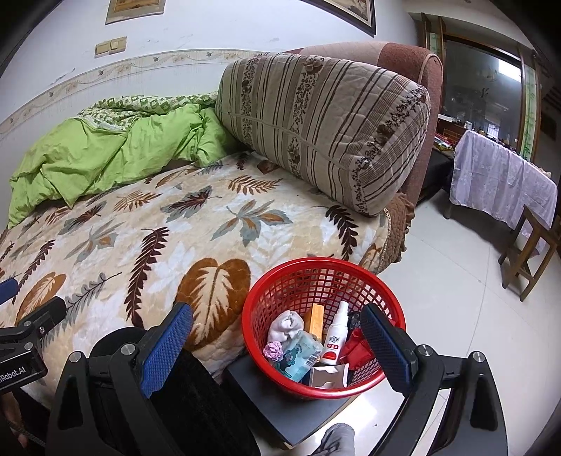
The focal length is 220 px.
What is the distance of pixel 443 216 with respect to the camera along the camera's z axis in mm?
1365

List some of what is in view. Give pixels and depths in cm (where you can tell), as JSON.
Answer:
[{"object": "white carton", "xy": [328, 375], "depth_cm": 23.2}, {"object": "red mesh basket", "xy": [316, 281]}, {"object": "red wrapper", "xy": [356, 349], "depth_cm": 24.8}, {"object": "wooden stool", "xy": [529, 249]}, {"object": "dark low stand", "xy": [281, 403], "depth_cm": 29.0}, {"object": "crumpled tissue", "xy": [286, 324], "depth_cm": 30.0}]

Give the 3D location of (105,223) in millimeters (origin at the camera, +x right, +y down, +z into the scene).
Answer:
(-434, -48, 418)

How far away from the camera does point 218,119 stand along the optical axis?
2.448 ft

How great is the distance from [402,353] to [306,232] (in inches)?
13.34

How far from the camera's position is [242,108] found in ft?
2.090

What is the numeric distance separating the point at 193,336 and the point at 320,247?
0.257 m

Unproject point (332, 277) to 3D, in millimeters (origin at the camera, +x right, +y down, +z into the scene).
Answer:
(88, 56, 332)

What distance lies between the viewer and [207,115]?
74.5cm

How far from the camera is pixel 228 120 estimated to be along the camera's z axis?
28.36 inches

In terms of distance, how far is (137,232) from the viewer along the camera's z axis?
389mm

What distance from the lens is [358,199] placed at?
1.354 feet

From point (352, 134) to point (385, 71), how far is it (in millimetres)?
163

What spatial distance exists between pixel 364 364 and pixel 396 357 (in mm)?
216

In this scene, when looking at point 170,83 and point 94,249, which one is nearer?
point 94,249

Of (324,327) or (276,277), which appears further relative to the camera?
(324,327)

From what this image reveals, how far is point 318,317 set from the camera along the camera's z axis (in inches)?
12.96

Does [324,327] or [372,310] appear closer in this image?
[372,310]
